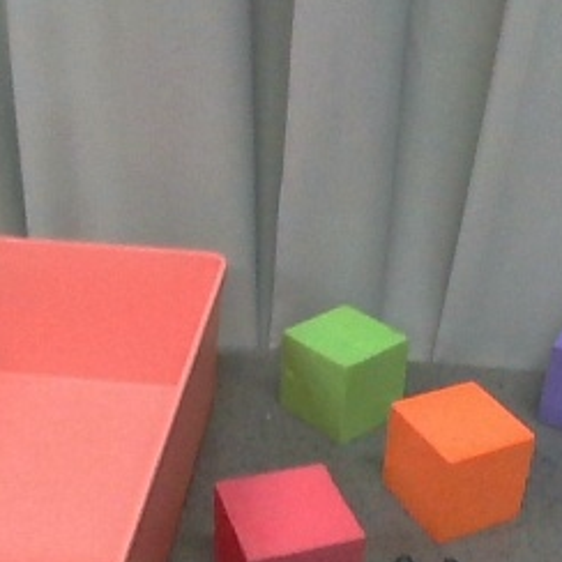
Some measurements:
Question: Jaw opening for the orange cube at [459, 452]?
Answer: 9 centimetres.

